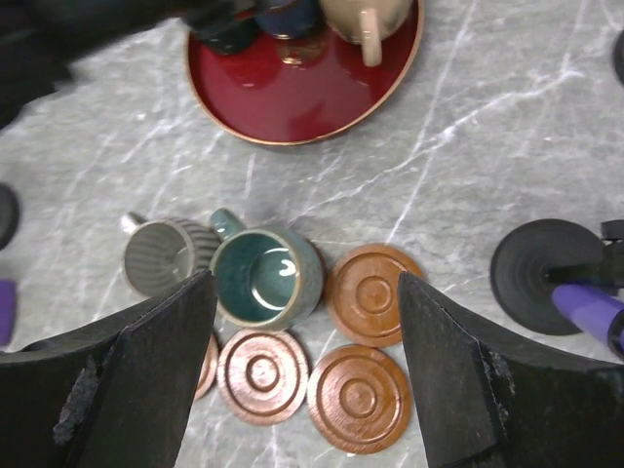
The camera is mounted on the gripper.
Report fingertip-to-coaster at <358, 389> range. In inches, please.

11.8 inches

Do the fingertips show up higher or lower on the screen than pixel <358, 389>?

higher

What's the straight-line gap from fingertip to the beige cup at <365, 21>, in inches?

13.2 inches

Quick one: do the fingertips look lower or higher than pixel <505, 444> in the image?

higher

